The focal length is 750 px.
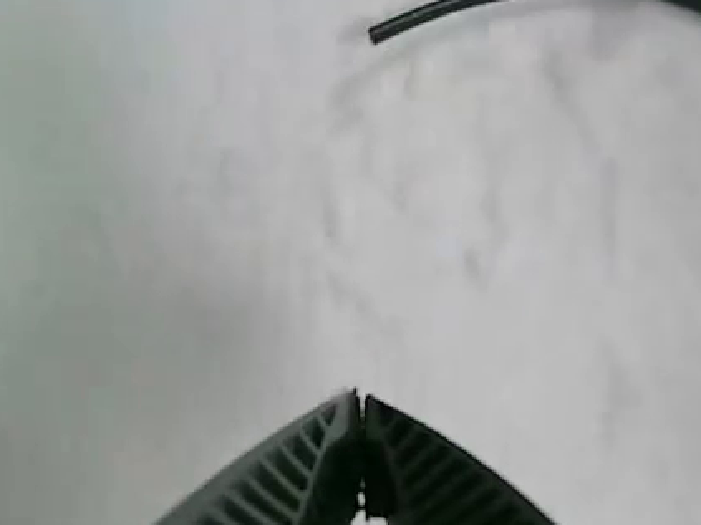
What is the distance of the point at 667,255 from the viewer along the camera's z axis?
0.17m

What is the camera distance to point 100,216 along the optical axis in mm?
193

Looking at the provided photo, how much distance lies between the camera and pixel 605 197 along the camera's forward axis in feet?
0.56

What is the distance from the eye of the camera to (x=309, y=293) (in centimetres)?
18.3

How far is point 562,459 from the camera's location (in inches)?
6.73

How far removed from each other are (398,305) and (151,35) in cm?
9.1

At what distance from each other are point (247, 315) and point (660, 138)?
10.5 cm

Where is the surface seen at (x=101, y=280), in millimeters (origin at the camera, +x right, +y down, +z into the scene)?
(-62, 5, 193)

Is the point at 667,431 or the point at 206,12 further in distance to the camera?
the point at 206,12

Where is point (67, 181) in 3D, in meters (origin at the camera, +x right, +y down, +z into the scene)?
(-0.071, -0.020, 0.195)

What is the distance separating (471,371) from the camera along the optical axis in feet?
0.57

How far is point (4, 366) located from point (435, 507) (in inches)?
5.47

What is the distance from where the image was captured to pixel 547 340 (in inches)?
6.78

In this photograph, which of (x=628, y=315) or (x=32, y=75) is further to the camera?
(x=32, y=75)

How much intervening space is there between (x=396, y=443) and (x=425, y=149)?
0.09 metres

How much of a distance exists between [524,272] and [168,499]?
0.10m

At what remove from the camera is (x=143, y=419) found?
189mm

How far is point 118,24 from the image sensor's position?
0.635 feet

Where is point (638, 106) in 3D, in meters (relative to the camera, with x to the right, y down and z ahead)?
(0.065, -0.035, 0.169)

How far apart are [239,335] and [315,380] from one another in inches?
0.86
